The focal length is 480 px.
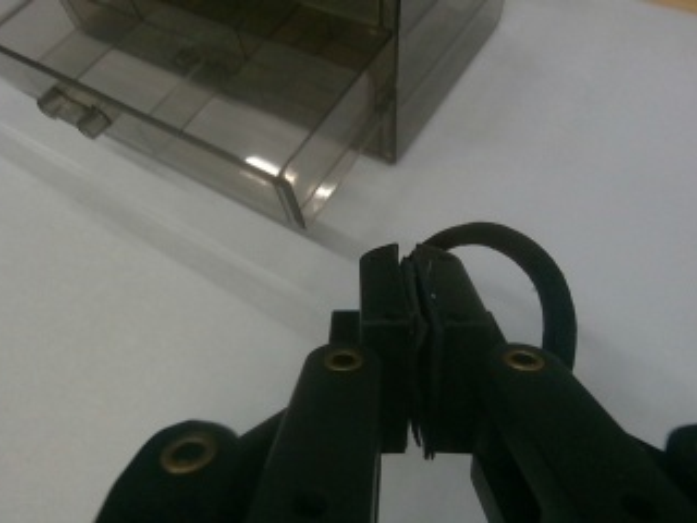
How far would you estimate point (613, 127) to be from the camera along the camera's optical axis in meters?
0.241

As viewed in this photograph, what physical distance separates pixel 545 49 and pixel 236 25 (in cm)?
17.6

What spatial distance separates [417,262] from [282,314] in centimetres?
11.1

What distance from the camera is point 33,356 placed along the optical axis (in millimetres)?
201

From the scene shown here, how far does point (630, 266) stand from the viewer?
0.202 meters

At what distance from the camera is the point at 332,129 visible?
0.177 meters

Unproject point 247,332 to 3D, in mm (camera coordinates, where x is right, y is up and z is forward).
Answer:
(-42, -30, 199)

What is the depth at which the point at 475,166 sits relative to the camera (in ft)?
0.769

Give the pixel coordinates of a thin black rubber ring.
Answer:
(539,286)

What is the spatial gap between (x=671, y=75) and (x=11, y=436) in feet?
1.186

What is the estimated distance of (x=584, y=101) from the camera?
251 millimetres

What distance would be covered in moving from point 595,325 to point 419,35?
0.451 feet

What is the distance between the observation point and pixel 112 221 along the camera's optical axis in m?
0.234

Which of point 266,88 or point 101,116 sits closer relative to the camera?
point 101,116

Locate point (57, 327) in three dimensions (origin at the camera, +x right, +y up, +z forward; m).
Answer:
(-0.126, -0.029, 0.207)

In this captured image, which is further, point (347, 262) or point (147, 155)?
point (147, 155)

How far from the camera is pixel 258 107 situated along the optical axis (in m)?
0.263
